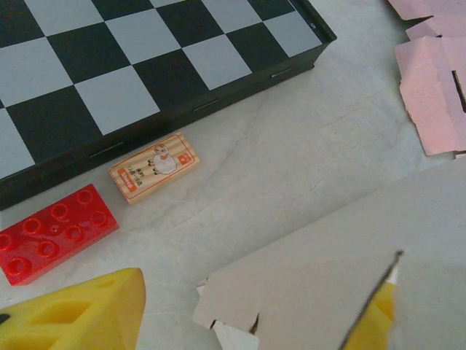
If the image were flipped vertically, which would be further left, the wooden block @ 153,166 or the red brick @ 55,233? The red brick
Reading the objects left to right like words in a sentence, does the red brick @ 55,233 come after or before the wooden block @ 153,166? Before
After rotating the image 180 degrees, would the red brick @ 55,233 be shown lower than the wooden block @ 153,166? No
